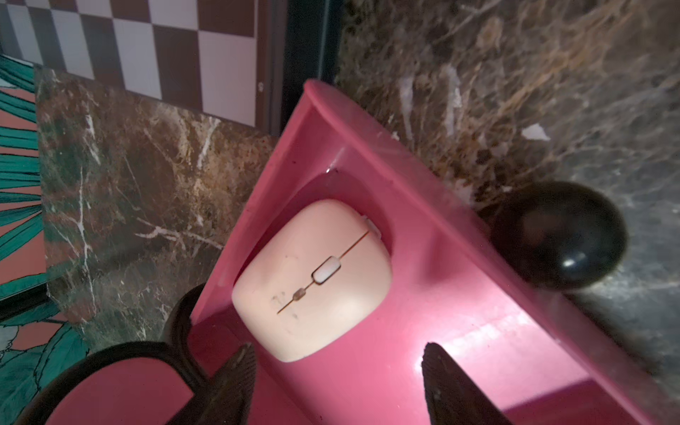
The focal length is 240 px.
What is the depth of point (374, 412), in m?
0.155
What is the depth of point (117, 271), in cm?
29.6
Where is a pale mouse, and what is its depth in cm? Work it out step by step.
Location: (312, 284)
Opposite edges: (273, 236), (352, 327)
Apparent span = sqrt((352 - 273)^2 + (327 - 236)^2) = 121 px
Actual span: about 5.5 cm
Depth = focal length * actual span / apparent span = 240 * 5.5 / 121 = 10.9 cm
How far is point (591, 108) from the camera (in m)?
0.079
